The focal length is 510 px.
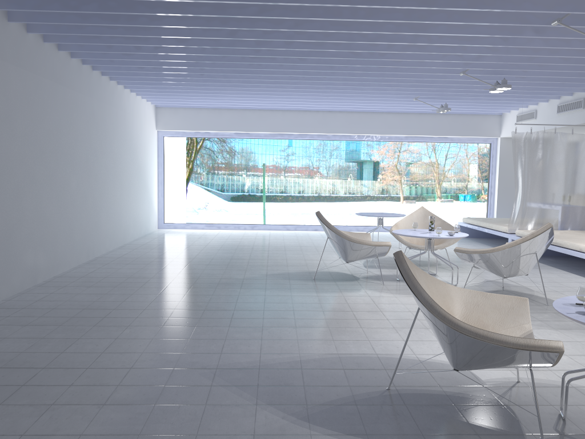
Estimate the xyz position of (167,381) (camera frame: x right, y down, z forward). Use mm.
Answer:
(-686, 891, 2786)

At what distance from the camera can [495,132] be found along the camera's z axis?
10381 mm

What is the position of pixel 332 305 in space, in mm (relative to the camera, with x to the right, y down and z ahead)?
(352, 762, 4492)

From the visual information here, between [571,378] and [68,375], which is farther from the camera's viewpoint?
[68,375]

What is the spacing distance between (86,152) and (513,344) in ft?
18.8

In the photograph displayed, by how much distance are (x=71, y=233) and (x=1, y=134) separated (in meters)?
1.79

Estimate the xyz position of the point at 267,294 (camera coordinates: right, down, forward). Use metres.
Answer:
(-0.24, 0.72, 4.86)

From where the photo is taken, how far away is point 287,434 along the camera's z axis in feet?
7.34

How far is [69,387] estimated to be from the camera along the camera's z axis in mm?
2681

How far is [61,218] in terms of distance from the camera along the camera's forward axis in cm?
570

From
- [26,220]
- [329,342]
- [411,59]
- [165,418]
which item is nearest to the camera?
[165,418]

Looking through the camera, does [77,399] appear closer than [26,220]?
Yes

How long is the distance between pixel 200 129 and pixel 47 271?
541 centimetres

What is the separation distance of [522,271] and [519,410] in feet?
8.48

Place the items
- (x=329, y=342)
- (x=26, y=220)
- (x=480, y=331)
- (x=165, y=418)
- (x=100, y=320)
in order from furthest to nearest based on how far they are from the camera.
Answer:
(x=26, y=220) > (x=100, y=320) > (x=329, y=342) > (x=165, y=418) > (x=480, y=331)

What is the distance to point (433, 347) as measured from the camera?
3431 mm

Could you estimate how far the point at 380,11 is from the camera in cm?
426

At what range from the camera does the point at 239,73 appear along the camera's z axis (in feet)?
21.8

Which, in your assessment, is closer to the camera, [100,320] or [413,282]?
[413,282]

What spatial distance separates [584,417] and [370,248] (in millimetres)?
2966

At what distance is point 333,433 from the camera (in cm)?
226

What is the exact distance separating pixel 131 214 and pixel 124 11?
4785 millimetres

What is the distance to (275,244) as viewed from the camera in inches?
329
